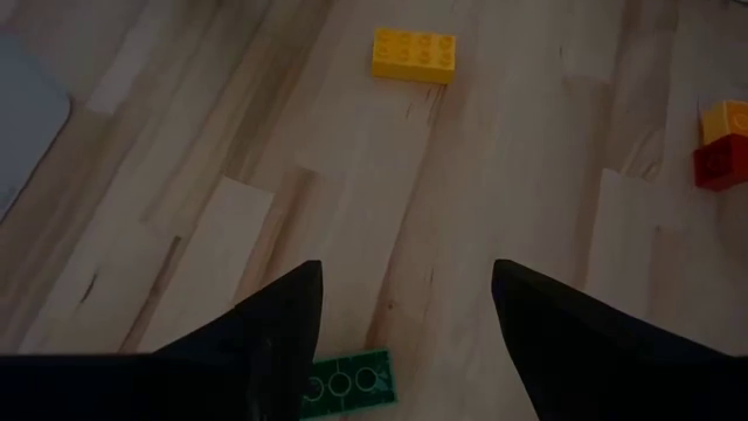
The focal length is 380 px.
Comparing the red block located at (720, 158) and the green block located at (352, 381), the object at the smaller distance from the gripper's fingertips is the green block.
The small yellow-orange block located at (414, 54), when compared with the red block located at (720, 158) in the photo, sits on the left.
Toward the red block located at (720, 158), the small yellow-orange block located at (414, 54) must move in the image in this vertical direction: down.
